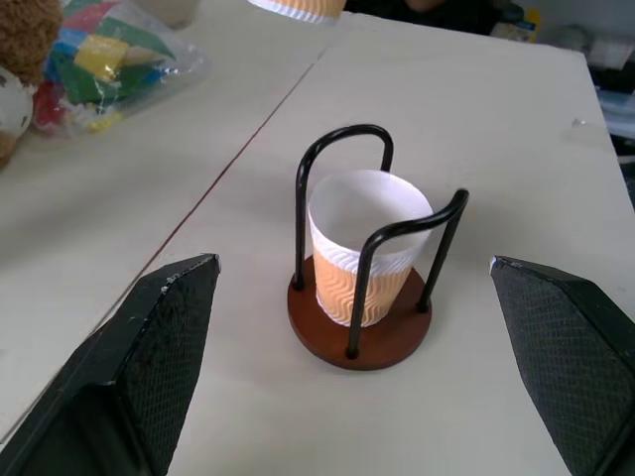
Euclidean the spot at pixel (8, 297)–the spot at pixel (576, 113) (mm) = 607
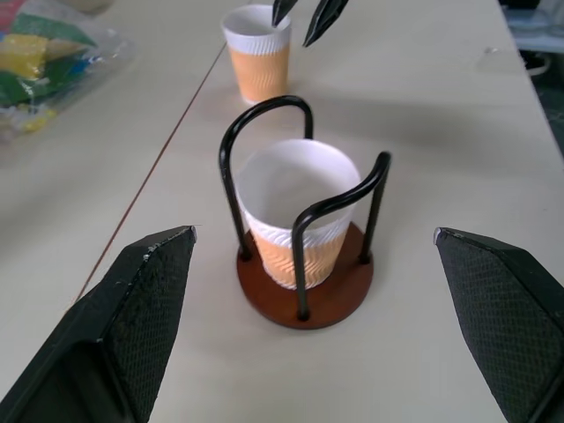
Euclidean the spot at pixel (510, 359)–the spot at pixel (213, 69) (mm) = 421
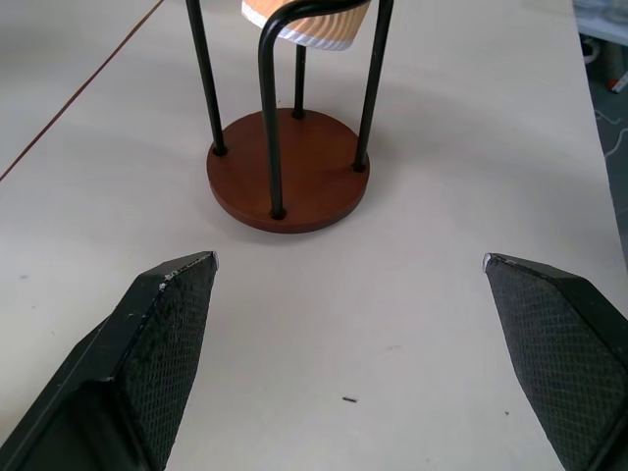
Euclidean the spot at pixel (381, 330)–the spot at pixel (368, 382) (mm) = 27
